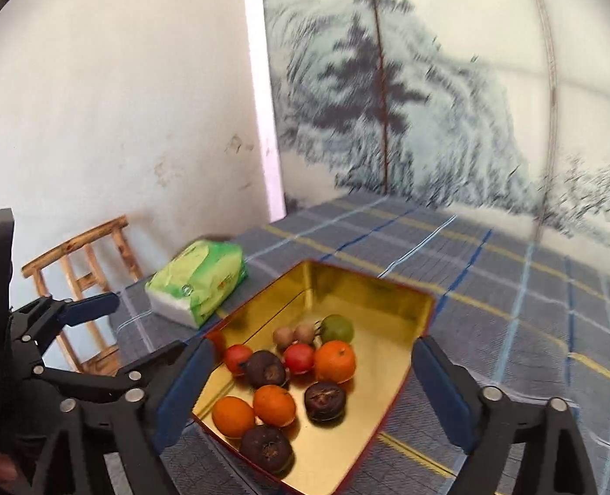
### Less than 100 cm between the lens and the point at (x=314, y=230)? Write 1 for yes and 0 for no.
1

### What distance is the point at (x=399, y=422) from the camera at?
18.8 cm

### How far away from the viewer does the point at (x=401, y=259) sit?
43.1 cm

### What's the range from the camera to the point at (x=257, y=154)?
112.1 cm

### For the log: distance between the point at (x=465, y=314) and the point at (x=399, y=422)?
18.1 cm

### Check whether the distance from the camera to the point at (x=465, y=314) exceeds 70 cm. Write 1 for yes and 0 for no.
0

